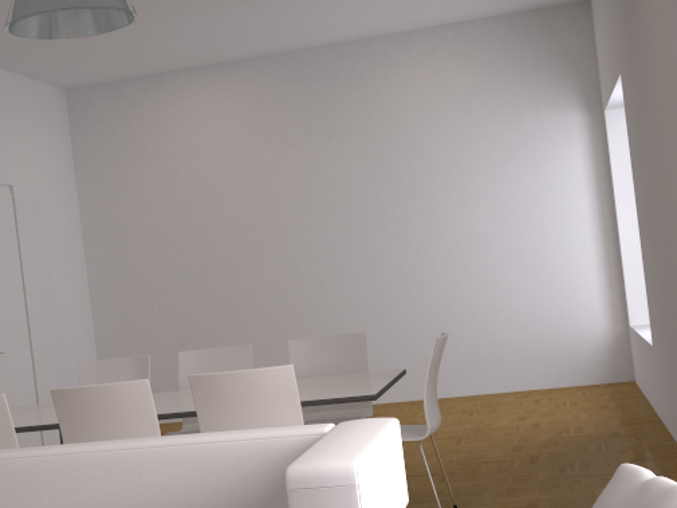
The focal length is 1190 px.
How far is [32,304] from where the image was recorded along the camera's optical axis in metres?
10.6

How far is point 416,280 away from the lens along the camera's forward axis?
37.6ft

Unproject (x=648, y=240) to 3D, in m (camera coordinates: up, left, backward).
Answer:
(0.08, -2.00, -7.96)

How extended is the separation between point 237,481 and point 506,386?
26.7ft

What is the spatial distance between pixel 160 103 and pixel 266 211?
1537 millimetres

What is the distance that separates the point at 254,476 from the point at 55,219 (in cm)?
841

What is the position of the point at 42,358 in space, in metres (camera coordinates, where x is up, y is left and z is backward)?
(-0.96, 2.71, -10.67)

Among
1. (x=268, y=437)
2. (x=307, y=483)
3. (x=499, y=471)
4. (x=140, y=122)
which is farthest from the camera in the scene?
(x=140, y=122)

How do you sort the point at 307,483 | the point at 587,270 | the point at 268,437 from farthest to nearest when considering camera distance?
1. the point at 587,270
2. the point at 268,437
3. the point at 307,483

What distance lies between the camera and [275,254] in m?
11.7

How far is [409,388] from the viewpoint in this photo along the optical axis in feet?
37.6

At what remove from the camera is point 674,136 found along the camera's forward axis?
5811 millimetres

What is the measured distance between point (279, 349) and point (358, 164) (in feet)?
6.43

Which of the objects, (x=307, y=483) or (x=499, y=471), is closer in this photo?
(x=307, y=483)

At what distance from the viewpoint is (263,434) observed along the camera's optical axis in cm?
344

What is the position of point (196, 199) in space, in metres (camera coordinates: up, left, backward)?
(0.55, 1.42, -11.81)

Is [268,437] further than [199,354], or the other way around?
[199,354]

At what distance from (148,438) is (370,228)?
804cm

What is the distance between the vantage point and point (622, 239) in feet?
35.8

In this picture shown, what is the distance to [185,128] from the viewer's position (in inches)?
465

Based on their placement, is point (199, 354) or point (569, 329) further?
point (569, 329)

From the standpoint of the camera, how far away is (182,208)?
1183 centimetres

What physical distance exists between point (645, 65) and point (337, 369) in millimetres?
2439
